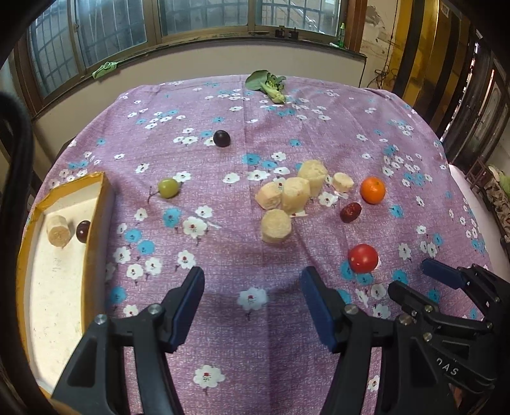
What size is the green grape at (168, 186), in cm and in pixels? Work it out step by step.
Real size ~ 2.5 cm
Endpoints: (168, 177), (168, 198)
Apparent size = 198 - 177 = 21 px
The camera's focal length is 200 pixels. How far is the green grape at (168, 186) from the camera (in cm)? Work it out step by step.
Distance from the camera = focal length * real size / apparent size = 200 * 2.5 / 21 = 23.8 cm
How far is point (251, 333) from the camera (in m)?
0.15
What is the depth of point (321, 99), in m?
0.41
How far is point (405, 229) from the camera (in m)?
0.20
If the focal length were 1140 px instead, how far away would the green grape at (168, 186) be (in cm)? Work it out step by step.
Distance from the camera = focal length * real size / apparent size = 1140 * 2.5 / 21 = 135.7 cm
